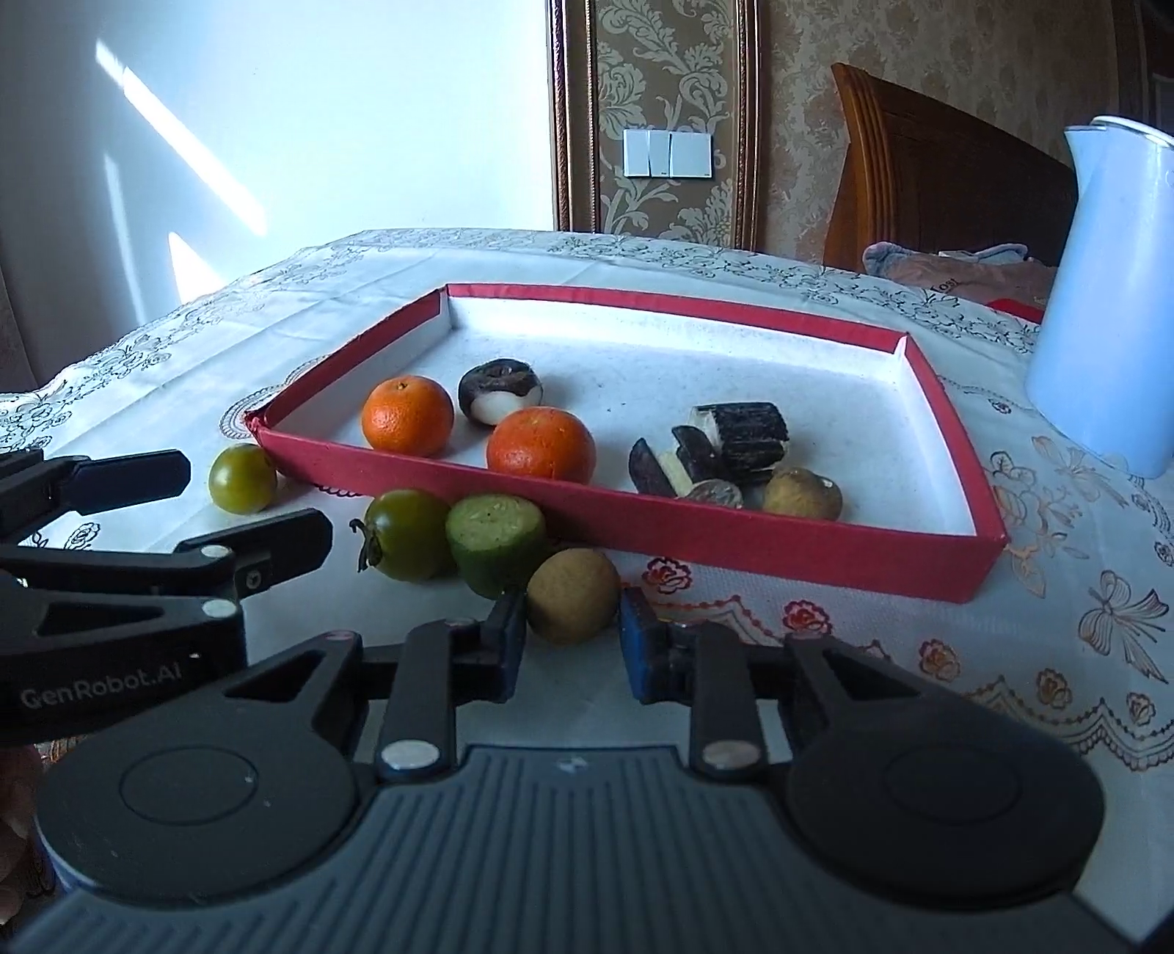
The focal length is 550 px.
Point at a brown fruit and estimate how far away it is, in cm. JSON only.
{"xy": [571, 605], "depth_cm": 13.7}
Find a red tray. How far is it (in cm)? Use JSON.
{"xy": [734, 540], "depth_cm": 17.8}
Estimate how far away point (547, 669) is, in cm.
16.1
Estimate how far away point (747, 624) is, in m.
0.171
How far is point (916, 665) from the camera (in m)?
0.148
